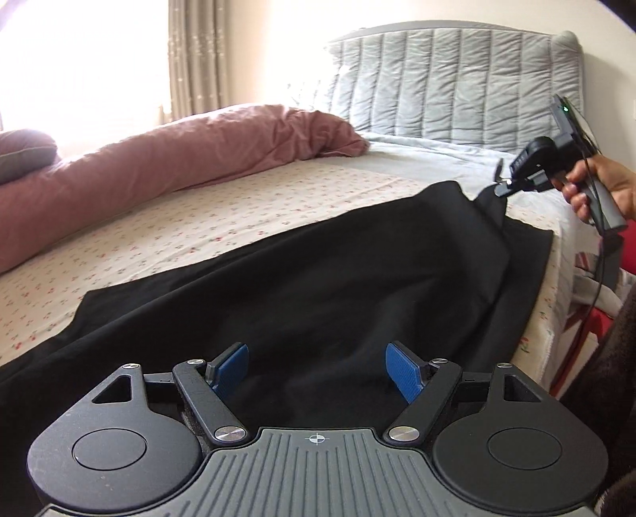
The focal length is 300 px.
I want to know how far the grey quilted headboard near (457, 88) is from point (193, 162). Measure in centimetres.

103.8

Check whether the camera can see a long pink duvet roll. Yes or no?

yes

Which is the more distant of point (434, 403) and point (286, 285)?

point (286, 285)

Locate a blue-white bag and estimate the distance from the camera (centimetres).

not visible

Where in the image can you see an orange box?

not in frame

From the camera, how far is point (199, 338)? Measure in centimetres.

21.0

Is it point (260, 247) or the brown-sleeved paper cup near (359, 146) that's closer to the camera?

brown-sleeved paper cup not visible

